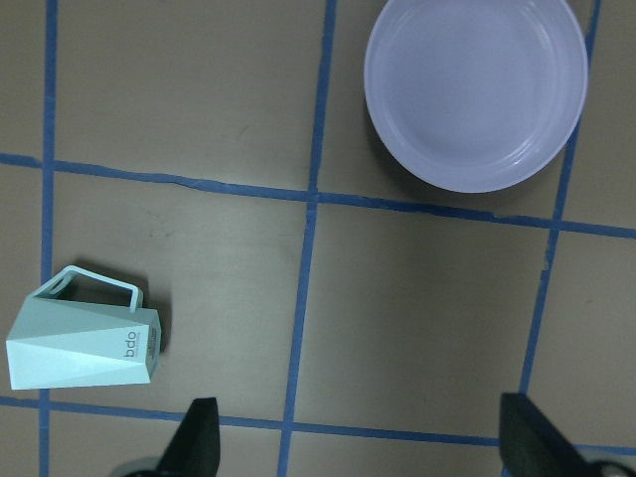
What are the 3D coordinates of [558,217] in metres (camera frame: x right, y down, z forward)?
(0.237, -0.023, 0.458)

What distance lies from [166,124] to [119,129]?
0.139 feet

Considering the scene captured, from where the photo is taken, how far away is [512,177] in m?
0.43

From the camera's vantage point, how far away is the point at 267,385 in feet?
1.54

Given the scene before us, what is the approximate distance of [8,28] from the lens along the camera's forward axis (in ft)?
1.31

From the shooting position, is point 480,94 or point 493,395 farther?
point 493,395

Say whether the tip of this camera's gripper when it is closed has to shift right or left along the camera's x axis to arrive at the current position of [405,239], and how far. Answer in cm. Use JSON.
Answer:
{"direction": "right", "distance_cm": 7.1}

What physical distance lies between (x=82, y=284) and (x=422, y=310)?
0.33m

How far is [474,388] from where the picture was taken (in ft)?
1.59

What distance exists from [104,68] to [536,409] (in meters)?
0.43

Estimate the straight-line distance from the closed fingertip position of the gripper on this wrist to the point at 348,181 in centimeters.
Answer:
30.2

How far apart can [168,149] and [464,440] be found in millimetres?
425

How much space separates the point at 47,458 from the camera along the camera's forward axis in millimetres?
469

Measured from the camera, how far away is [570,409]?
495 mm

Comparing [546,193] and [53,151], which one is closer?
[53,151]

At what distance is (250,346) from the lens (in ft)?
1.52

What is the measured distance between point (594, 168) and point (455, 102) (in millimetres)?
156

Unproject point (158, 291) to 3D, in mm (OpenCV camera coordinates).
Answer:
(-157, 50, 447)

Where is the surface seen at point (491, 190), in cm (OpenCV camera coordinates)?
(15.7, -4.6, 42.3)

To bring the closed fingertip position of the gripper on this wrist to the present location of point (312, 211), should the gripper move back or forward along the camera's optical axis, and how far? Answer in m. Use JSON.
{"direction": "forward", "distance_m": 0.283}

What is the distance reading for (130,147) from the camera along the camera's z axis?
1.388ft

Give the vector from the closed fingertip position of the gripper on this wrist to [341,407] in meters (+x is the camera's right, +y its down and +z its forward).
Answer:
(0.009, 0.117, 0.319)

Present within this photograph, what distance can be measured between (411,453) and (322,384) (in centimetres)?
12.6

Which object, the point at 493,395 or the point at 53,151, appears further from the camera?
the point at 493,395

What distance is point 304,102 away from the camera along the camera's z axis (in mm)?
425
